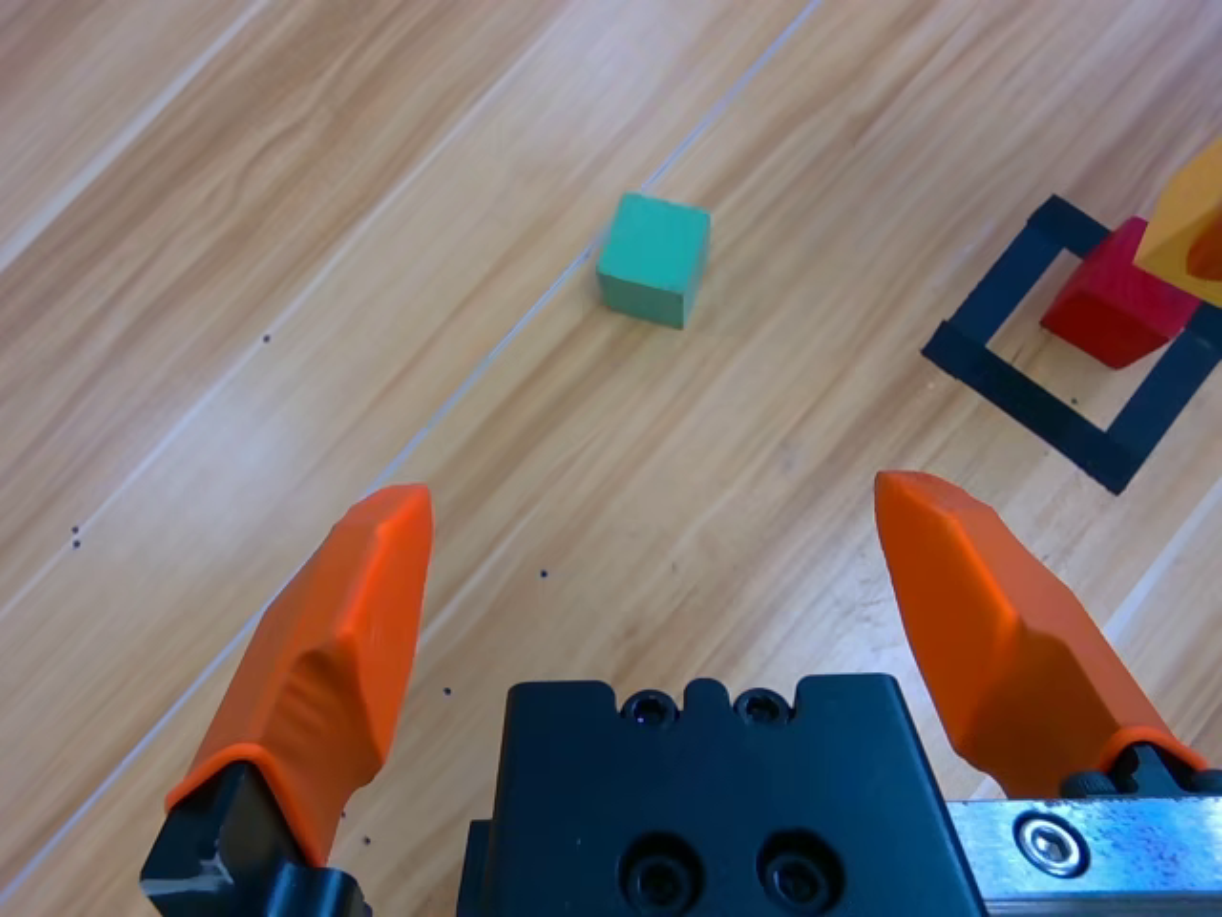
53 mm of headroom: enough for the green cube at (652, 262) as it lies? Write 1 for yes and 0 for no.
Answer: 1
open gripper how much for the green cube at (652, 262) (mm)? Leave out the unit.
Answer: 43
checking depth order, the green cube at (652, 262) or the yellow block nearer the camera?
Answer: yellow block
